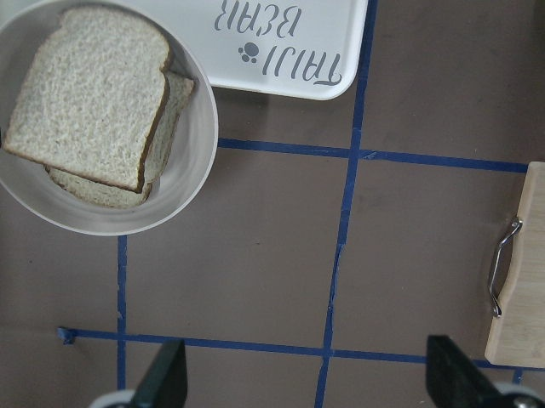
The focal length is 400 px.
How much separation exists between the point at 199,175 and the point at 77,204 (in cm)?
11.9

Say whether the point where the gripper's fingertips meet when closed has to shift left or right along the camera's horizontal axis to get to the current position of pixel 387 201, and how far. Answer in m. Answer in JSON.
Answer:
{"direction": "right", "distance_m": 0.112}

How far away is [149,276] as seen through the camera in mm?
449

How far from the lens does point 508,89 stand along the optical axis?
15.96 inches

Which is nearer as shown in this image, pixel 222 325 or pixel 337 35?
pixel 337 35

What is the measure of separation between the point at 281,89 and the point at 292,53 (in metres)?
0.04

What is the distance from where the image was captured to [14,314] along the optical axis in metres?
0.46

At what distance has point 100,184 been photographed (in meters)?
0.35

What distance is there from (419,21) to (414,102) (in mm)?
78

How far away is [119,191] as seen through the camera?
35.1 centimetres

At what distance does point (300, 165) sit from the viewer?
42.3cm

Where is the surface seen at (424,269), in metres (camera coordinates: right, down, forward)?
(0.170, 0.075, 0.449)

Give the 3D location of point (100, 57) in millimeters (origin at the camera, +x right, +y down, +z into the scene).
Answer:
(-129, -109, 294)

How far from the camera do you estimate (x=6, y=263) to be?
446mm

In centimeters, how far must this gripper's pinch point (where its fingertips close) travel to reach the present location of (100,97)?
24.1

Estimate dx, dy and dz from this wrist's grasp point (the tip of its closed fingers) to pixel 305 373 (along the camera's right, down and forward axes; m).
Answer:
(0.026, 0.148, 0.318)

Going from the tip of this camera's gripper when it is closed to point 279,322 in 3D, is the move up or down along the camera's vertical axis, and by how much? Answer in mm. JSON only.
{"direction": "down", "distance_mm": 81}

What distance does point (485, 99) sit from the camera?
0.41 m

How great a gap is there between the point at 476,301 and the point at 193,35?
426mm

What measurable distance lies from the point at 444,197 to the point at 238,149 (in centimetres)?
22.8

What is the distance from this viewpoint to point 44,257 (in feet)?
1.46

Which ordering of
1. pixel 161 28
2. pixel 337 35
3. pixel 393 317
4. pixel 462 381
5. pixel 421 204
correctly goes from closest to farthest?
pixel 462 381 → pixel 161 28 → pixel 337 35 → pixel 421 204 → pixel 393 317

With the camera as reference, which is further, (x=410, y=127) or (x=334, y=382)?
(x=334, y=382)

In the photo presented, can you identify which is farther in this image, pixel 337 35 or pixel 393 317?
pixel 393 317

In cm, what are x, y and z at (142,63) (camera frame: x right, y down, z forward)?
(-9.9, -10.6, 29.7)

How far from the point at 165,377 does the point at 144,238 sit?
338 millimetres

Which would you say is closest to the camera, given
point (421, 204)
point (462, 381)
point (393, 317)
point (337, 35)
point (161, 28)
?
point (462, 381)
